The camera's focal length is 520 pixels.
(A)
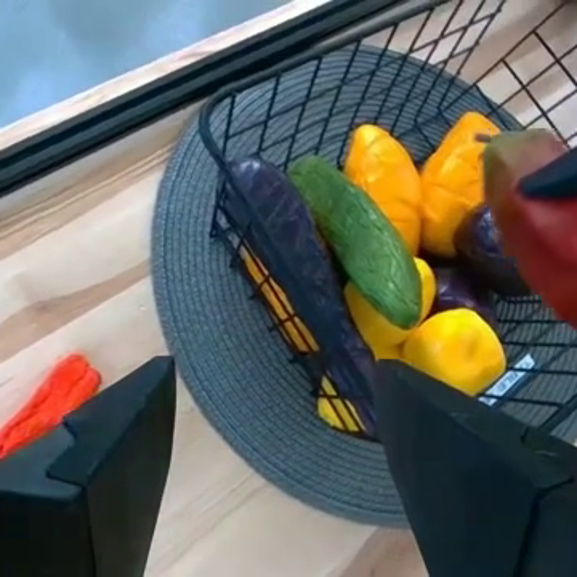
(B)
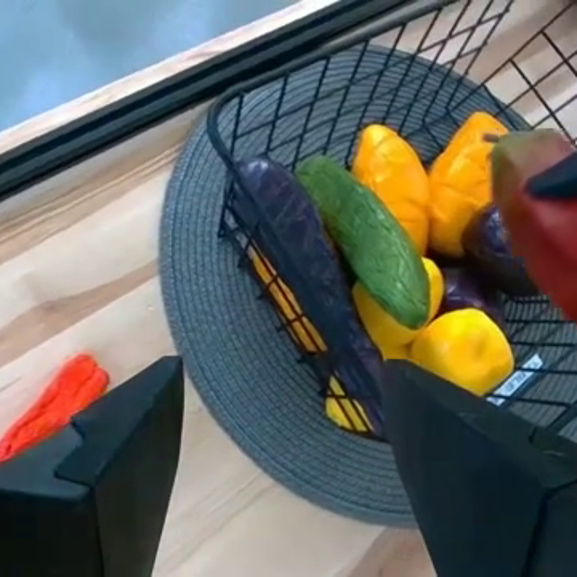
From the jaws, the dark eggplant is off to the right as seen in the photo.
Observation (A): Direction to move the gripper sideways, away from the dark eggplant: left.
